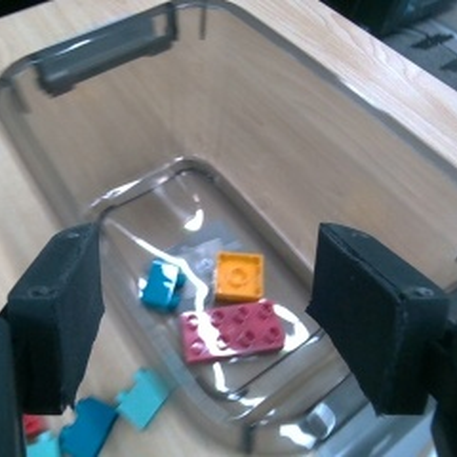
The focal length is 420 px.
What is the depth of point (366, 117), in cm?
21.5
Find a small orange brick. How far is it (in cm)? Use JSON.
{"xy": [240, 267], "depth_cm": 28.6}
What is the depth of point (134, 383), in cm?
26.3
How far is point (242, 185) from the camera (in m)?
0.342
